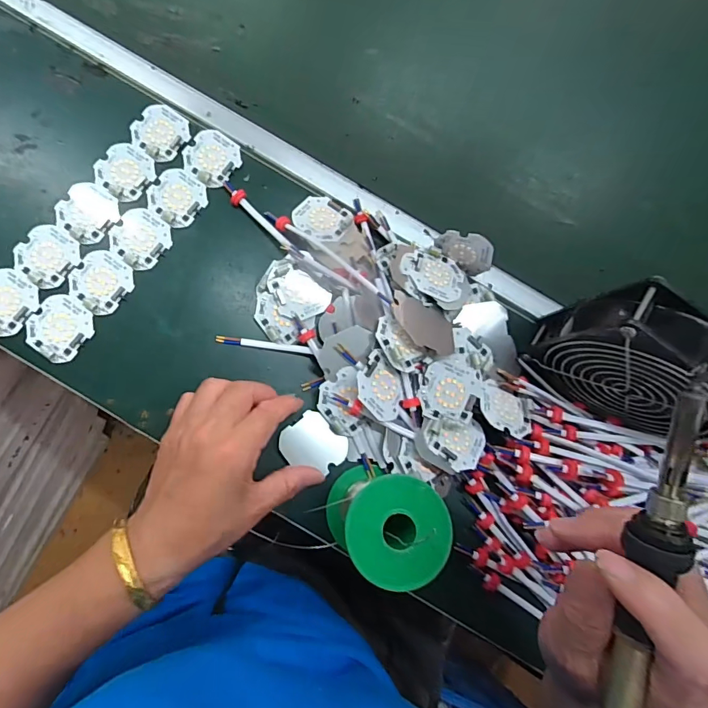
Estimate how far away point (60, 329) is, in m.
0.34
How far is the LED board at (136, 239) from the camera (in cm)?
36.1
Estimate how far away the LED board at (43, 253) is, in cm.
34.9
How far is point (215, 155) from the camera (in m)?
0.38
